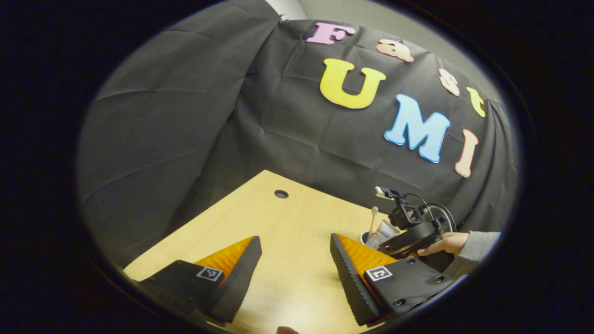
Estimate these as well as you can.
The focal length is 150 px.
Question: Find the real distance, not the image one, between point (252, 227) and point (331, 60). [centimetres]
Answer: 108.3 cm

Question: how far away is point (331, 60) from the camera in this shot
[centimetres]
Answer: 67.4 cm

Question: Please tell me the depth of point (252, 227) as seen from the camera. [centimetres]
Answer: 40.8 cm

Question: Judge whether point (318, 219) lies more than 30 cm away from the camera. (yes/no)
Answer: Yes

